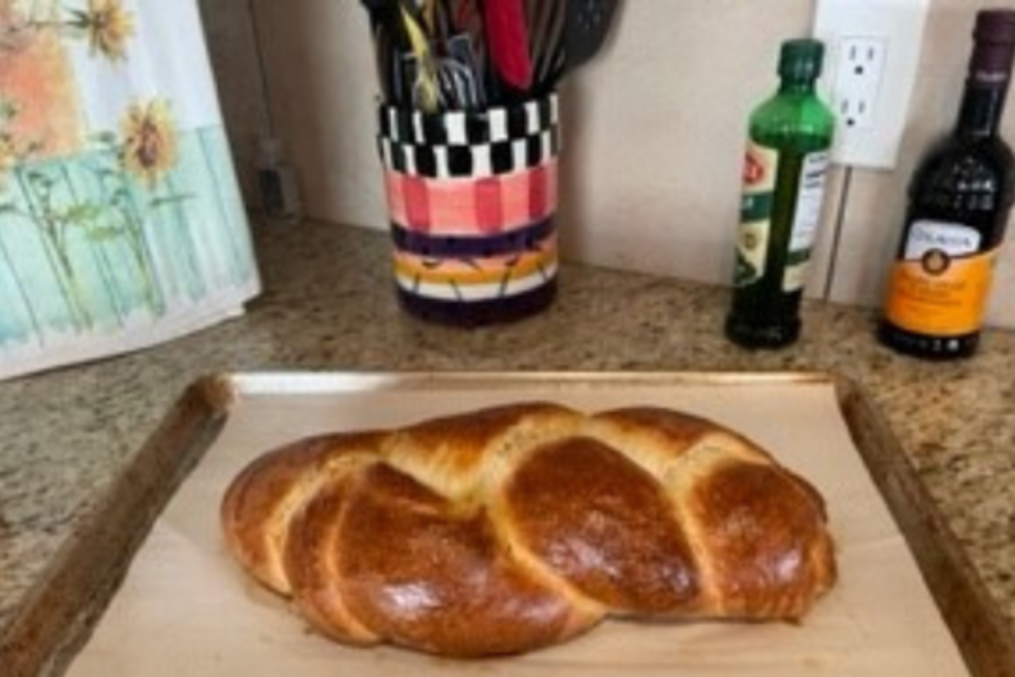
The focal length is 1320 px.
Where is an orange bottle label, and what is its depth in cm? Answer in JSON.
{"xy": [940, 281], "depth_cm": 84.5}
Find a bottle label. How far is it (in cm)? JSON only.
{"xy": [756, 213], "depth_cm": 86.3}
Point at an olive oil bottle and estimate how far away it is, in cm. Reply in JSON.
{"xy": [782, 202], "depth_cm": 85.2}
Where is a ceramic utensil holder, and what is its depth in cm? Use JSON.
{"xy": [472, 209], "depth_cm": 88.3}
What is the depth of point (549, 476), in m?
0.69
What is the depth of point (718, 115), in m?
0.93
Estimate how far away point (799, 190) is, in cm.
84.7
